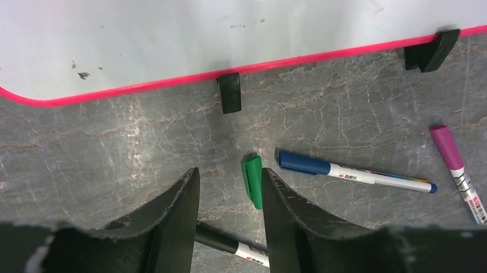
Question: In this image, how far are the gripper's fingertips from the marker seen at <296, 163> in cm?
Answer: 7.3

Question: How much reach is still needed along the approach axis to get level with the whiteboard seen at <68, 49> in cm?
Answer: 4.8

Question: Compute the lateral displacement of the whiteboard from the center of the fingertips. [cm] Count right as positive.
Answer: -8.7

